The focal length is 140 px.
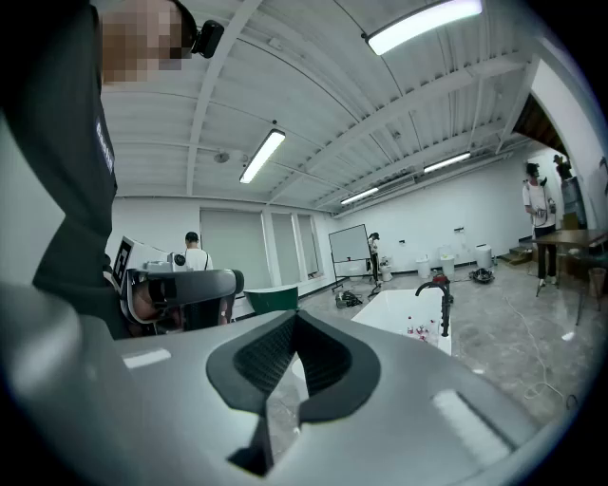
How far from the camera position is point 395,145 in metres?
2.254

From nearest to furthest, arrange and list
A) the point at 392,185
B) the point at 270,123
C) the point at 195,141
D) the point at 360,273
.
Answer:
the point at 195,141
the point at 270,123
the point at 392,185
the point at 360,273

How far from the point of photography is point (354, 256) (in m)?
3.867

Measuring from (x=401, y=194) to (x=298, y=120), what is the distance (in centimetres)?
386.1

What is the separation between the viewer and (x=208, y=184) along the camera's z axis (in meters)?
2.697

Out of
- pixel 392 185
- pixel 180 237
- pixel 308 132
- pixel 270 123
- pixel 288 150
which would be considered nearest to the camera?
pixel 270 123

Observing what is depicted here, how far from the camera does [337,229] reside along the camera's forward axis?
5699 millimetres

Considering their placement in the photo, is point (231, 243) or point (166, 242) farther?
point (231, 243)

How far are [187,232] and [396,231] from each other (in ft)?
19.352

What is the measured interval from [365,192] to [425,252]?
269.1 cm

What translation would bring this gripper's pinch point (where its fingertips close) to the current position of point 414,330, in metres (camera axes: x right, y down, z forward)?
(1.218, 0.919, 1.014)

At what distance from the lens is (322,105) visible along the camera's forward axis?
1439mm

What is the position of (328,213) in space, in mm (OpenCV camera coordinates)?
(1132, -1041, 5633)

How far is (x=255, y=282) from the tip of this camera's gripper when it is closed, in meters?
3.710

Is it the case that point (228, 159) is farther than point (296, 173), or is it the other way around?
point (296, 173)

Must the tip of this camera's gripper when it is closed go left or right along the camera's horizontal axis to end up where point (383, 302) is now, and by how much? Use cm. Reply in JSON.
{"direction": "right", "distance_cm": 99.0}

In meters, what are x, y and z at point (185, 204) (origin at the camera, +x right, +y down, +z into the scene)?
(-2.576, -0.779, 2.695)

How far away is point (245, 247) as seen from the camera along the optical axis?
11.506ft

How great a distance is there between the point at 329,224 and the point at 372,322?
14.872ft

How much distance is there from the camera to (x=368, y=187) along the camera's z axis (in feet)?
13.555

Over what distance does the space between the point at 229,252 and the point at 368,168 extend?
155.00 inches

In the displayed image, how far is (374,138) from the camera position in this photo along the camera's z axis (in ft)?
6.775

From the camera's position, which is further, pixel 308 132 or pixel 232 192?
pixel 232 192

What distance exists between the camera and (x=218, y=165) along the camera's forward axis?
2227mm

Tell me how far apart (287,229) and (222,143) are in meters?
2.968

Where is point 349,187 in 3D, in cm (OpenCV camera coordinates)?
(140.9, -148.0, 386.2)

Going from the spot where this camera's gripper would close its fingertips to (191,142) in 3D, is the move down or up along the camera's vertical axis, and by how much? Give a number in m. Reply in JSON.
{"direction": "up", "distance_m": 1.269}
